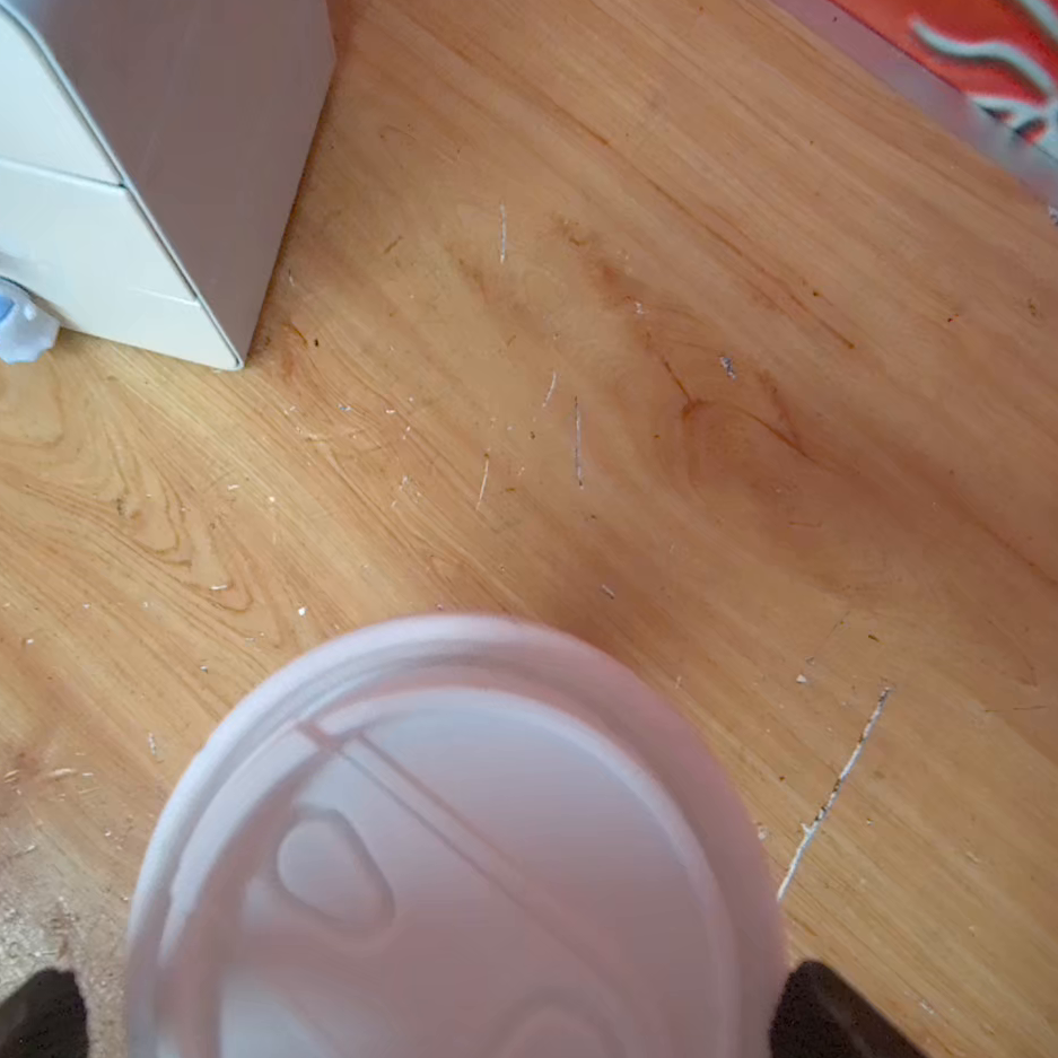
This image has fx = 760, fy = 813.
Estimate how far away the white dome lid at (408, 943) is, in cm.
9.6
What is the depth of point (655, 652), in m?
0.276
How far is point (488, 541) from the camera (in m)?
0.287
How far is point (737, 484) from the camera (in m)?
0.285
